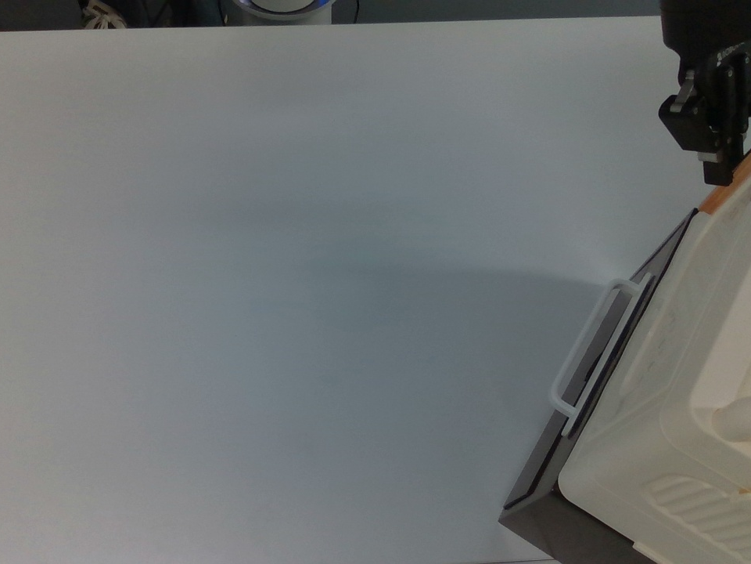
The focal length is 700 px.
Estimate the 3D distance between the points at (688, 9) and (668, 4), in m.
0.02
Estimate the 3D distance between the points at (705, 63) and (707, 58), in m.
0.005
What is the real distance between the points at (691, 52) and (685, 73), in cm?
1.8
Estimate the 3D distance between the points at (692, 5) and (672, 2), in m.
0.02
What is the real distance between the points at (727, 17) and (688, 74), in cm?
4.8
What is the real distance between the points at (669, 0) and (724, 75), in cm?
7.3
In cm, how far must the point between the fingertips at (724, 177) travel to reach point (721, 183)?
1.5
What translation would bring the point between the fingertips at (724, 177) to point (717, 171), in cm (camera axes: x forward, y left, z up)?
-2.2, 1.7, 0.2
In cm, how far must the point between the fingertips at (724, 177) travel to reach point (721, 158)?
3.0
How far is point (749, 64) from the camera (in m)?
0.55
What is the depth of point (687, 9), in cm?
51.7
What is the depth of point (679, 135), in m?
0.57
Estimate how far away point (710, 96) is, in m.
0.55
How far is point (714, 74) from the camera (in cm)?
54.0
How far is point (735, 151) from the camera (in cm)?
59.7
